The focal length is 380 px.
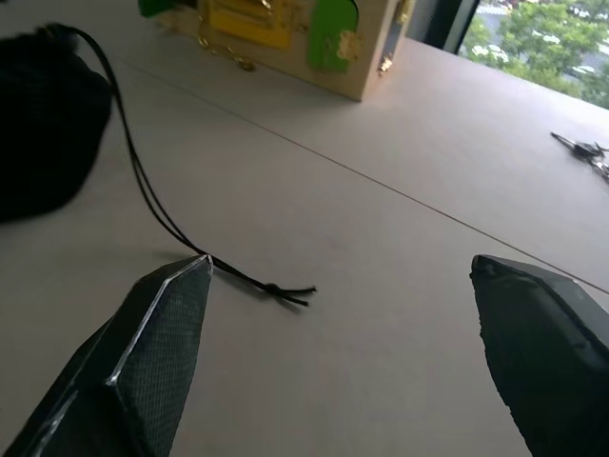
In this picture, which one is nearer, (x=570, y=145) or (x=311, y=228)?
(x=311, y=228)

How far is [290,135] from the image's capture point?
334 millimetres

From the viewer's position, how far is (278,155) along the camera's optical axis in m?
0.312

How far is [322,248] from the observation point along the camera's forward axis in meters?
0.246

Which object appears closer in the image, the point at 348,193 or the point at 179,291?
the point at 179,291

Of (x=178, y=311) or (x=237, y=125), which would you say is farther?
(x=237, y=125)

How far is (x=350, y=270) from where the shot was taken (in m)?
0.237

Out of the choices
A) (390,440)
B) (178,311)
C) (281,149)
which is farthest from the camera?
(281,149)

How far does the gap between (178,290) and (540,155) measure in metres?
0.415

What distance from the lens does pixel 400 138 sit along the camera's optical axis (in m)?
0.358

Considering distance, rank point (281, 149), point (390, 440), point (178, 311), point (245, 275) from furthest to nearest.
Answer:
1. point (281, 149)
2. point (245, 275)
3. point (390, 440)
4. point (178, 311)

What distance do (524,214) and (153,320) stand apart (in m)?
0.322

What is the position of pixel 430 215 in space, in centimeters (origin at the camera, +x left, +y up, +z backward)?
(-10.0, 1.1, -28.9)

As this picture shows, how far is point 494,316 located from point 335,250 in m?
0.161

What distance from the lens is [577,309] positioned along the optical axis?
6.6cm

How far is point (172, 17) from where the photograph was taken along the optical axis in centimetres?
43.9

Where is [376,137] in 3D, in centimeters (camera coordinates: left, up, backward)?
(-7.1, 8.7, -35.3)

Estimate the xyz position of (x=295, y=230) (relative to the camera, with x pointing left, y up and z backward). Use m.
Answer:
(0.004, -0.001, -0.254)

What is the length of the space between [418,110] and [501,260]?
34.8cm

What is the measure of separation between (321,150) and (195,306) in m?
0.254

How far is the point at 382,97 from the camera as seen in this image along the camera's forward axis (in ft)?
1.330

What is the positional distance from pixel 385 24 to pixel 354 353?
322mm

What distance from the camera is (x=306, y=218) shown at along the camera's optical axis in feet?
0.867
